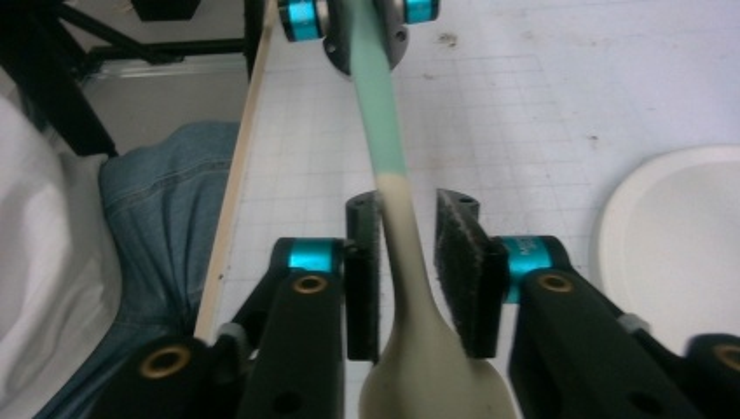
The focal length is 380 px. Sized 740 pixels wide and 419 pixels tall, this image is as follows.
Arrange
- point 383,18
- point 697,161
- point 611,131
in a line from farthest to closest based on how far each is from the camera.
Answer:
point 611,131
point 697,161
point 383,18

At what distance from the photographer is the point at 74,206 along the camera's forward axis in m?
0.302

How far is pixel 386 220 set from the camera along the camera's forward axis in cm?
9.8

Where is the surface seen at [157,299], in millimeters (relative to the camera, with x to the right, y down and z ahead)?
(-195, 84, 346)

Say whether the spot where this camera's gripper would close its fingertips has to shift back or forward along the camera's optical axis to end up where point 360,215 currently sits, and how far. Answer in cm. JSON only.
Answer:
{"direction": "back", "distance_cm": 2.1}

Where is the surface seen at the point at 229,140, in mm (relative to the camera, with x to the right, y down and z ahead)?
(-142, -69, 382)

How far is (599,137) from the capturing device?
0.275m

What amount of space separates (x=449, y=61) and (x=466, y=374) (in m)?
0.306

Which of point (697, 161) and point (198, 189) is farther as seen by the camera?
point (198, 189)

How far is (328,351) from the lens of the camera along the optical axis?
0.175 feet

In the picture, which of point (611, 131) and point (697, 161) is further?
point (611, 131)

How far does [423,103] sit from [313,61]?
112 mm

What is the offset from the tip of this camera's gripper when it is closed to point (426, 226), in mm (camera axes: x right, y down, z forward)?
(27, 5, 132)

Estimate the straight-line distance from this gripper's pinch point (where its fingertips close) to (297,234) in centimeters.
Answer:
14.7

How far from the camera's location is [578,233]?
235mm

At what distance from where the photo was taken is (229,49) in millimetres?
1395

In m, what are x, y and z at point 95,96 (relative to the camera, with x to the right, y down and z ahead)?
(-0.964, -0.391, 1.319)

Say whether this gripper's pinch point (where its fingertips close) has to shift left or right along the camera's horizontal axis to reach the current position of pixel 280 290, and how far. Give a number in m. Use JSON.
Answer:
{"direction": "left", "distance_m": 0.025}

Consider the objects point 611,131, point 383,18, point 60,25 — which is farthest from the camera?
point 60,25

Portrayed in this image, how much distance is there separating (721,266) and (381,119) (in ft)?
0.702

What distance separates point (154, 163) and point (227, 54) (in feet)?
3.910

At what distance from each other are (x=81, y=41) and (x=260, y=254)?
166.8cm

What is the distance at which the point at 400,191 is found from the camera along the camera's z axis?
104 mm

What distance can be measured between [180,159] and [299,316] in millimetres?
362

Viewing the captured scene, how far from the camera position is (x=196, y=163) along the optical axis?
0.371 metres

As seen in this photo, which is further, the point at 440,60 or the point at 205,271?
the point at 205,271

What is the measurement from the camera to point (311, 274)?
0.072 m
